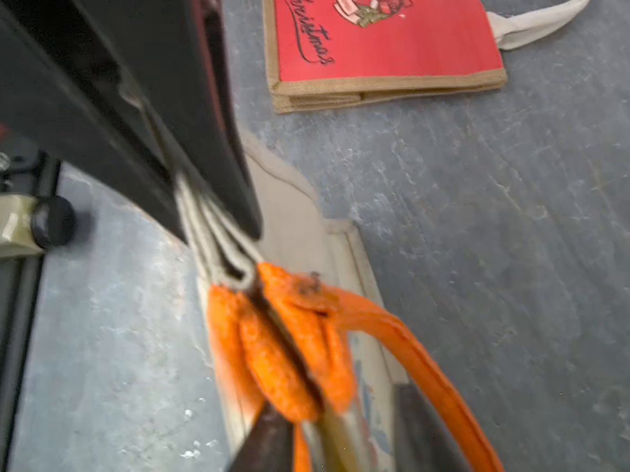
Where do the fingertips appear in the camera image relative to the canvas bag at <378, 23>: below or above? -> below
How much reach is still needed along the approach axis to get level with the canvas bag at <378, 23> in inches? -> 14.8
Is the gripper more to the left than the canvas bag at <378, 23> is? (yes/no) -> yes
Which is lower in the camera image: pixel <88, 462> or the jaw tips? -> pixel <88, 462>
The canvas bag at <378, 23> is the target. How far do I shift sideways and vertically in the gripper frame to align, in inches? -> right 1.3 and up 2.5
